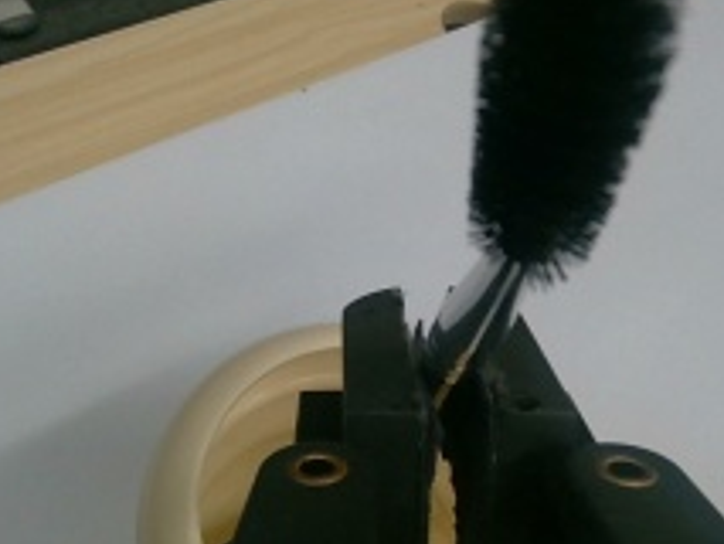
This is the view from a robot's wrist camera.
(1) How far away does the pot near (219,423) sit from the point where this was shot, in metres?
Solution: 0.167 m
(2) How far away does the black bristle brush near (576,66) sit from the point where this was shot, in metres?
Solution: 0.064 m
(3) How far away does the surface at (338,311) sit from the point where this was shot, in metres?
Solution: 0.305 m
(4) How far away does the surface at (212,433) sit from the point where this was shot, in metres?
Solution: 0.165 m
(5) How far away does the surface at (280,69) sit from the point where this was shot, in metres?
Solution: 0.408 m
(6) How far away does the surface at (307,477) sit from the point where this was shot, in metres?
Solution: 0.076 m
